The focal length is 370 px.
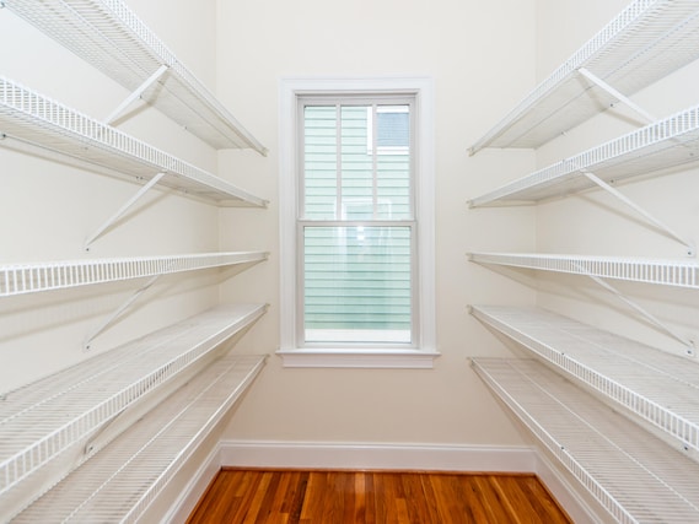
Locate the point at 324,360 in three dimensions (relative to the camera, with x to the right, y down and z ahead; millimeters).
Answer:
(-145, 564, 2119)

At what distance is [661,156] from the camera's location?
43.9 inches

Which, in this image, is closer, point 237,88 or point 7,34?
point 7,34

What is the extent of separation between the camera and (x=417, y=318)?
2.20m

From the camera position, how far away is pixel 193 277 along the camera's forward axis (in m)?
1.77

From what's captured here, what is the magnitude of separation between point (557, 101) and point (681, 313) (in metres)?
0.88

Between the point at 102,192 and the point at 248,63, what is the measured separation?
134cm

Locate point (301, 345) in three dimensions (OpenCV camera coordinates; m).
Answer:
(-0.29, 0.50, 2.18)

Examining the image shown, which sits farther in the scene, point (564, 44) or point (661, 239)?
point (564, 44)

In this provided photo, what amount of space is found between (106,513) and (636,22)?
70.0 inches

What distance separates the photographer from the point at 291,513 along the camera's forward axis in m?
1.74

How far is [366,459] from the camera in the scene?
210cm

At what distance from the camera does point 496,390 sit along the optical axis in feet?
5.81

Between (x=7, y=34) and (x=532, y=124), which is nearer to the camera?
(x=7, y=34)

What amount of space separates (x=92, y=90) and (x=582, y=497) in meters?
2.46

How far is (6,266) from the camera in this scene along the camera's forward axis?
529mm

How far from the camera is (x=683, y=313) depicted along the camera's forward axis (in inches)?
46.3

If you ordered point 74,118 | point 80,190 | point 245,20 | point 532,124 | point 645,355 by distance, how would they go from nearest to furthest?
point 74,118 → point 80,190 → point 645,355 → point 532,124 → point 245,20

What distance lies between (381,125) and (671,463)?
6.32ft

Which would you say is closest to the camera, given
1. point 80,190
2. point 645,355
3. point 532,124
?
point 80,190

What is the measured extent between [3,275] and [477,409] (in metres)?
2.18

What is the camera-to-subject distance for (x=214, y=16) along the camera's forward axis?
2038mm

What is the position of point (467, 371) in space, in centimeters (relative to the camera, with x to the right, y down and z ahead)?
(66, 62, 213)
